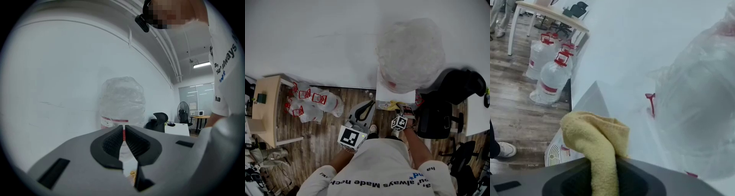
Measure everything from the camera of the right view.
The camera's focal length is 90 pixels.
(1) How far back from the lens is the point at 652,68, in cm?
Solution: 43.4cm
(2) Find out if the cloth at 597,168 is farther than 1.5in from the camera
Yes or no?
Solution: yes
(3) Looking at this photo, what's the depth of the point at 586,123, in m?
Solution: 0.095m
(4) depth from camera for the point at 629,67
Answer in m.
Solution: 0.542m
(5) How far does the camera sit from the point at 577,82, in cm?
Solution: 104.7cm
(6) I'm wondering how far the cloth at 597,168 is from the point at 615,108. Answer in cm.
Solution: 9.4cm
